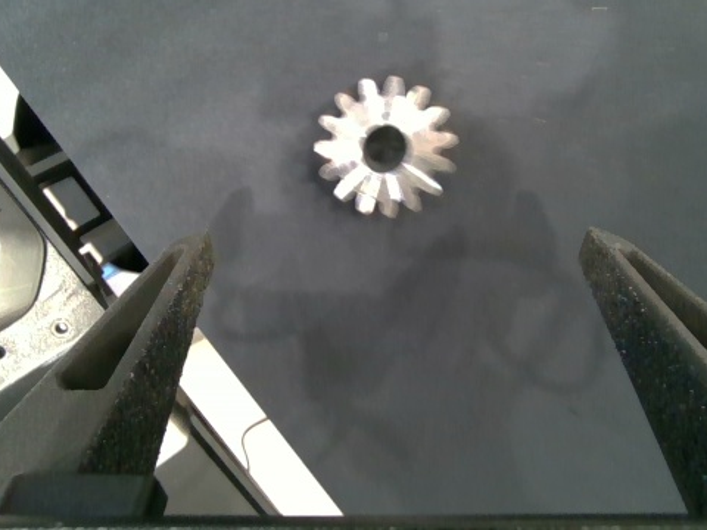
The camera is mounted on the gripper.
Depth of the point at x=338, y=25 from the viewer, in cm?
15.5 centimetres
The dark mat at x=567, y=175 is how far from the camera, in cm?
16.9 centimetres
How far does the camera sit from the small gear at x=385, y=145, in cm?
14.9 centimetres
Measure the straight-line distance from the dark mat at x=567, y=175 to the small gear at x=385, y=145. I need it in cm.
7.0 centimetres
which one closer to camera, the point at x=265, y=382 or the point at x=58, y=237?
the point at x=265, y=382
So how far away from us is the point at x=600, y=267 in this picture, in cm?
11.6 centimetres
